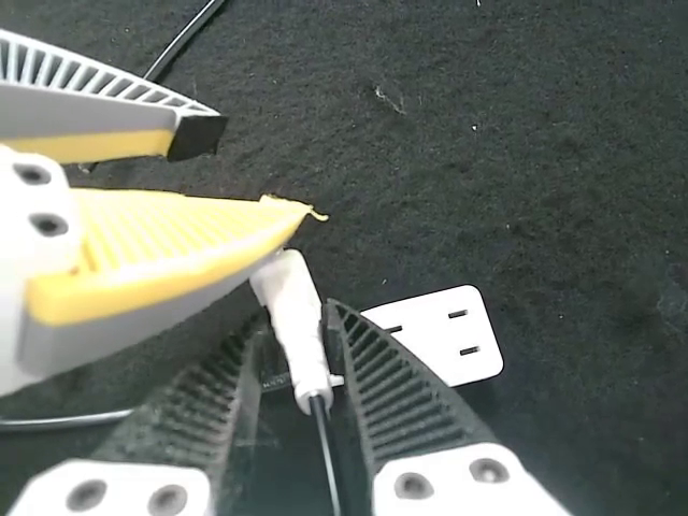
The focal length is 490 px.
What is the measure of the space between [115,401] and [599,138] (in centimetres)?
20.6

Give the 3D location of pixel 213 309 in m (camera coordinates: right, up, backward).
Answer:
(-0.046, -0.021, -0.179)

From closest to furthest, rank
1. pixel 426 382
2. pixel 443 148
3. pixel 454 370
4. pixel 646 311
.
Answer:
pixel 426 382
pixel 454 370
pixel 646 311
pixel 443 148

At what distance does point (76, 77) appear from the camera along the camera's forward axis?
0.113 metres

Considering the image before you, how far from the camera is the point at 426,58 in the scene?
21.2cm

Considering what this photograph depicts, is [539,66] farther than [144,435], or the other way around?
[539,66]

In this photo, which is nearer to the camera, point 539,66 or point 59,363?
point 59,363

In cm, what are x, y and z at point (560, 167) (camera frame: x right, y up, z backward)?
(8.7, 3.2, -19.1)

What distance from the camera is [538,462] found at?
156mm

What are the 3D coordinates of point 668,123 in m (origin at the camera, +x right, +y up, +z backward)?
(0.132, 0.051, -0.196)

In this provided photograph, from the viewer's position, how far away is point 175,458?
0.079m

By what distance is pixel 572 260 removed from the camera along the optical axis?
0.178 m

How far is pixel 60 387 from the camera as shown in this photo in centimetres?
17.1

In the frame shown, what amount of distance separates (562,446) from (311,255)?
10.6 centimetres

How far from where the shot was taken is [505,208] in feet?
0.612

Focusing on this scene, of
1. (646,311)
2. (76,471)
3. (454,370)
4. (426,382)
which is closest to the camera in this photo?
(76,471)

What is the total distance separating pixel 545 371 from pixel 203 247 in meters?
0.127

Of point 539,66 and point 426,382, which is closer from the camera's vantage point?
point 426,382

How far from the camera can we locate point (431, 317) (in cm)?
15.5

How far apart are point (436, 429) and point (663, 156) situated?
16.7 cm

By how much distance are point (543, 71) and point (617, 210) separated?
67mm

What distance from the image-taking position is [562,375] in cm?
16.5

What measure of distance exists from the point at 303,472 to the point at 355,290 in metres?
0.063
